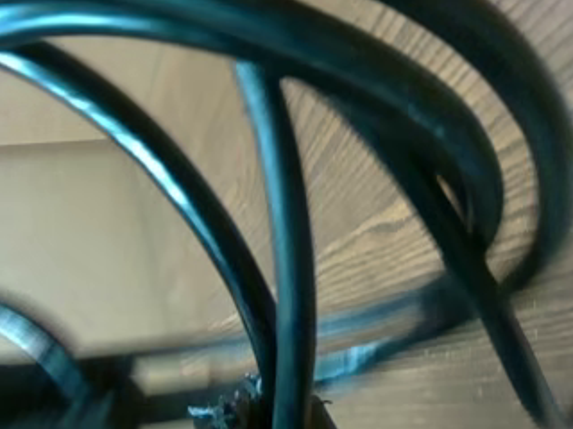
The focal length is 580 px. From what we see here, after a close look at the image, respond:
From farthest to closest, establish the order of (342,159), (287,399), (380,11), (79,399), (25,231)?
1. (25,231)
2. (342,159)
3. (380,11)
4. (79,399)
5. (287,399)

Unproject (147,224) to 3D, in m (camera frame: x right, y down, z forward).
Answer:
(-0.246, 0.017, 1.034)

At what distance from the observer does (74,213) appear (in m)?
1.03

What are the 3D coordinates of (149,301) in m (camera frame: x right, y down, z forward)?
(-0.240, 0.152, 1.023)

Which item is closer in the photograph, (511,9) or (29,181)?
(511,9)

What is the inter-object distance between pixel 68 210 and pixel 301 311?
1023 millimetres

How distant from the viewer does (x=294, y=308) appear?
8.0 cm

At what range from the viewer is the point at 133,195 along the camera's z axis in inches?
42.52

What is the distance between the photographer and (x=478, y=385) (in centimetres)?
32.6

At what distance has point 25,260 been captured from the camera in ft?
3.18

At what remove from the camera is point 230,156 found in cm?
62.6

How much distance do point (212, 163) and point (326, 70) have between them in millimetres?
619

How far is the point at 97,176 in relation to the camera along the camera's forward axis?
1.06 meters

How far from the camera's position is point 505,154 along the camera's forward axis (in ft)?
0.93

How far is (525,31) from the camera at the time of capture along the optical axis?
0.26m

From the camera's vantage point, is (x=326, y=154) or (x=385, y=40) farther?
(x=326, y=154)

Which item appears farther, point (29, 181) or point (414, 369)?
point (29, 181)

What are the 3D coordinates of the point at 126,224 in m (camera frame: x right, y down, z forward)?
(-0.290, 0.018, 1.056)

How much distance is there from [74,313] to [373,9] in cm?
78.9

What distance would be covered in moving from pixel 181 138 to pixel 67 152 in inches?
15.07

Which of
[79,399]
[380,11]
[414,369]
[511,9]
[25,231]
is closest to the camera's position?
[79,399]

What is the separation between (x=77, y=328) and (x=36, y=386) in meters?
0.91

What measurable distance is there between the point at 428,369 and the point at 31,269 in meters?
0.79
